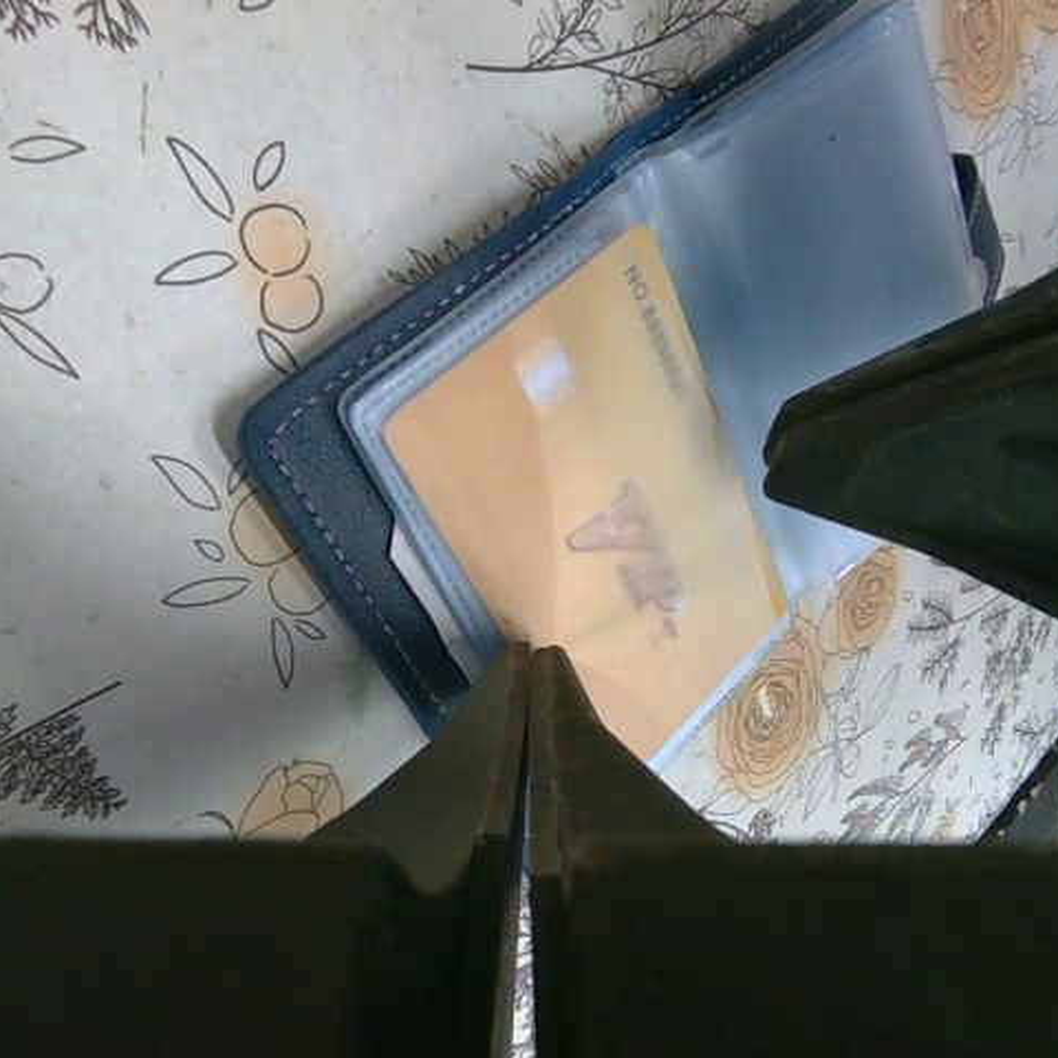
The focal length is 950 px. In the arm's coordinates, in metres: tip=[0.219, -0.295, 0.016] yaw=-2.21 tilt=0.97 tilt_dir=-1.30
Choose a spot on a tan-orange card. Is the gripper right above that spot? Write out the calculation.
Tan-orange card: pixel (556, 446)
Going straight down, the gripper lands at: (493, 645)
Offset right in the image ≈ 0.003 m
Offset up in the image ≈ 0.033 m
Image right, in the arm's axes = (cos(yaw), sin(yaw)) = (cos(-2.21), sin(-2.21)) = (-0.597, -0.803)
Image up, in the arm's axes = (-sin(yaw), cos(yaw)) = (0.803, -0.597)
Move = offset right × image right + offset up × image up = 0.003 × (-0.597, -0.803) + 0.033 × (0.803, -0.597) = (0.025, -0.022) m
Goal = tip + move = (0.219, -0.295) + (0.025, -0.022) = (0.244, -0.317) m
Length of the move = √(0.025² + (-0.022)²) = 0.033 m
Lined up (within 0.02 m)? 0.033 ≥ 0.02, so no
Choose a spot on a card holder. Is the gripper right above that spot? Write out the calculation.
Card holder: pixel (803, 199)
Going straight down, the gripper lands at: (493, 645)
Offset right in the image ≈ 0.055 m
Offset up in the image ≈ 0.076 m
Image right, in the arm's axes = (cos(yaw), sin(yaw)) = (cos(-2.21), sin(-2.21)) = (-0.597, -0.803)
Image up, in the arm's axes = (-sin(yaw), cos(yaw)) = (0.803, -0.597)
Move = offset right × image right + offset up × image up = 0.055 × (-0.597, -0.803) + 0.076 × (0.803, -0.597) = (0.028, -0.090) m
Goal = tip + move = (0.219, -0.295) + (0.028, -0.090) = (0.247, -0.385) m
Length of the move = √(0.028² + (-0.090)²) = 0.094 m
Lined up (within 0.02 m)? 0.094 ≥ 0.02, so no
